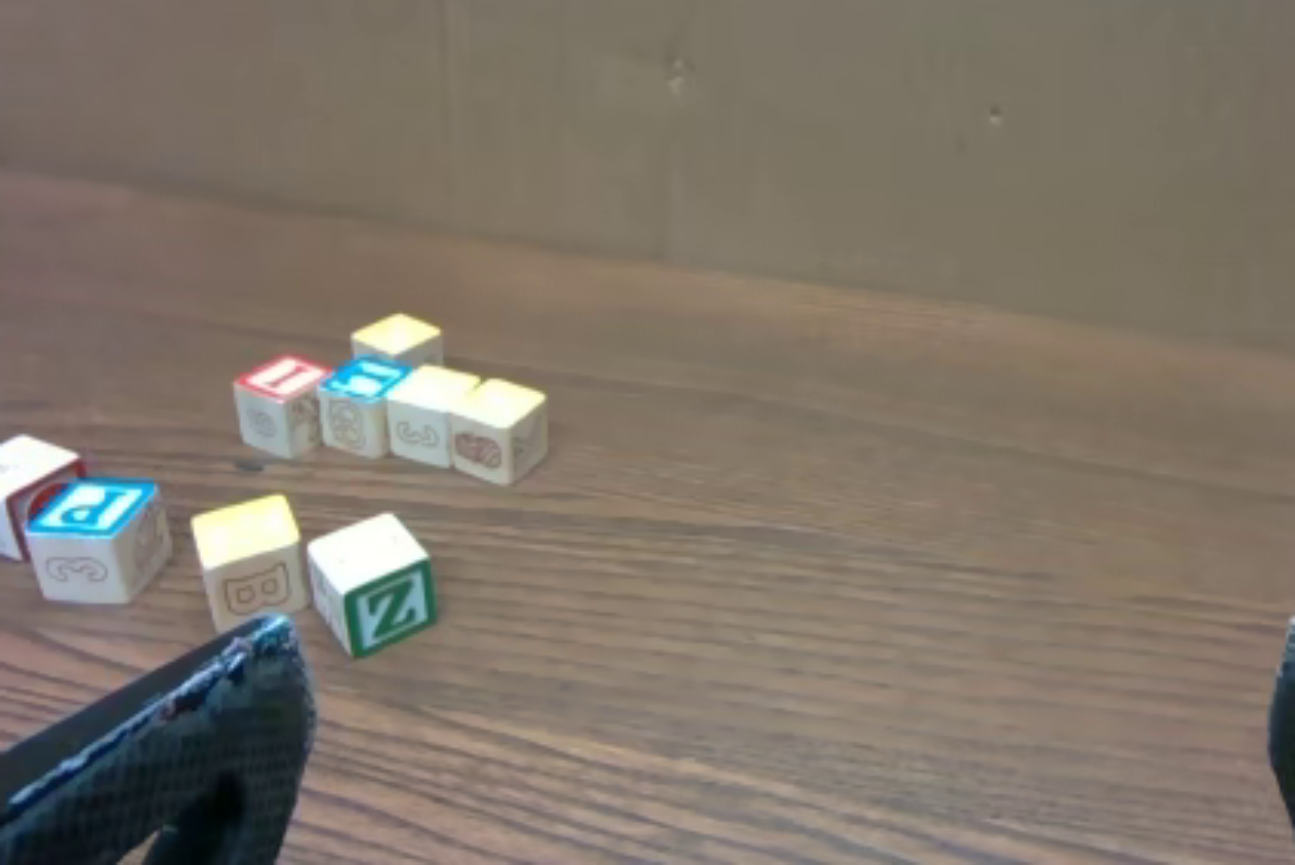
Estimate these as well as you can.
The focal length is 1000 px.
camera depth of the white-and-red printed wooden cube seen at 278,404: 42 cm
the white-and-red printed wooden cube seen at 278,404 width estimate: 3 cm
